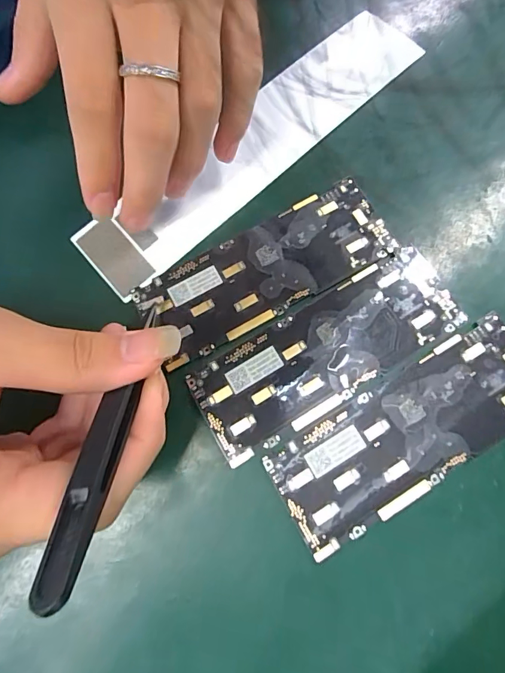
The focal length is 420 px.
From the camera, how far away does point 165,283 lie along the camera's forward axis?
0.660 feet

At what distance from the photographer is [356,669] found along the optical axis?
0.172m

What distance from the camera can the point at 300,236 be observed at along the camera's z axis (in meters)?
0.203

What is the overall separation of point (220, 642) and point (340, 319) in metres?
0.136

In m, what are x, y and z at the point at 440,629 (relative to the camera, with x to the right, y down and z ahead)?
(0.071, 0.108, 0.176)

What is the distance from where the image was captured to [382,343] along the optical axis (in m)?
0.196

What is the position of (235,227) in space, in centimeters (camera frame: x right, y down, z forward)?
(-0.9, -5.6, 20.6)

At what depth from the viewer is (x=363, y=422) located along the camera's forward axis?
190 millimetres

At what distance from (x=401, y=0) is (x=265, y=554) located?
492 mm

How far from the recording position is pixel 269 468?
188mm

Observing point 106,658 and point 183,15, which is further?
point 106,658

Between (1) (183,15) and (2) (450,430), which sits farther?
(2) (450,430)

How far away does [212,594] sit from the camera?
0.596 feet

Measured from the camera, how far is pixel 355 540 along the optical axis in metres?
0.183

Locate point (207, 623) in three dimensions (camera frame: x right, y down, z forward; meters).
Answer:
(-0.017, 0.109, 0.180)

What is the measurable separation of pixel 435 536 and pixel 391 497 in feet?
0.072

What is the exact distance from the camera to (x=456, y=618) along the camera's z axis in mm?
177

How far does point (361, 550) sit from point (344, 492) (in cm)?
2.2

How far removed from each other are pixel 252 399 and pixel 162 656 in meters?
0.100

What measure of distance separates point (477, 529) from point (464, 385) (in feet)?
0.186

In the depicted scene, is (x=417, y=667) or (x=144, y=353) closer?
(x=144, y=353)
